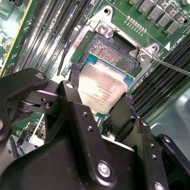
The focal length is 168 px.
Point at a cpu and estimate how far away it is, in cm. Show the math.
Location: (105, 86)
Endpoints: (80, 71), (119, 99)
Size in pixels = sqrt((119 - 80)^2 + (99 - 71)^2) = 48 px
Physical size: about 4.3 cm
Depth = focal length * physical size / size in pixels = 168 * 4.3 / 48 = 15.0 cm
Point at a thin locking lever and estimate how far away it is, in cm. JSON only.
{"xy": [178, 69], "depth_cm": 12.4}
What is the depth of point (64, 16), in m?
0.14
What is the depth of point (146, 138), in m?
0.10
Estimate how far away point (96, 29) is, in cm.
14.4
